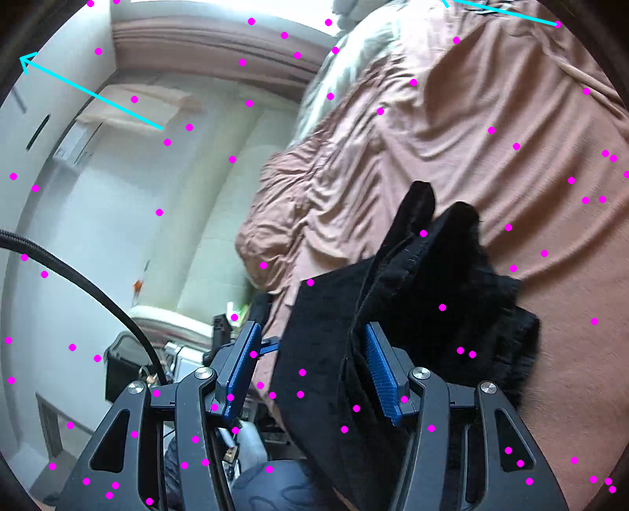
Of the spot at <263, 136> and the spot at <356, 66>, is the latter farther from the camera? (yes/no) No
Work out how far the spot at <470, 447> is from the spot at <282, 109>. Approximately 1.70 m
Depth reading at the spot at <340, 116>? Approximately 0.66 m
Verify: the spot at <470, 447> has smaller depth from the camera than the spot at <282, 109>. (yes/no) Yes
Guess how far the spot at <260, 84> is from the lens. Approximately 1.30 m
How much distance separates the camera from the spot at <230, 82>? Approximately 1.29 m
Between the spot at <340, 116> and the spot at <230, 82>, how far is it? Approximately 1.17 m
